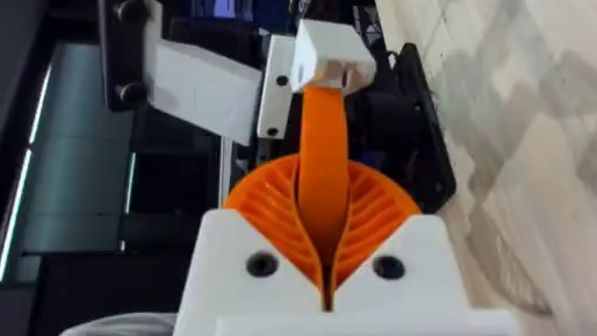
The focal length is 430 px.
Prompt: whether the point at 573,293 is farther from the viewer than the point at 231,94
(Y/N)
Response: N

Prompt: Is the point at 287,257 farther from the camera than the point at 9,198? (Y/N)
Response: N

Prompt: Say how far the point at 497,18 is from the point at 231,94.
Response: About 22.0 cm

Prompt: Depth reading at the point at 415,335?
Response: About 10.3 cm

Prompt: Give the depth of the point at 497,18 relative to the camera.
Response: About 33.2 cm

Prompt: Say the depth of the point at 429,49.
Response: About 45.1 cm

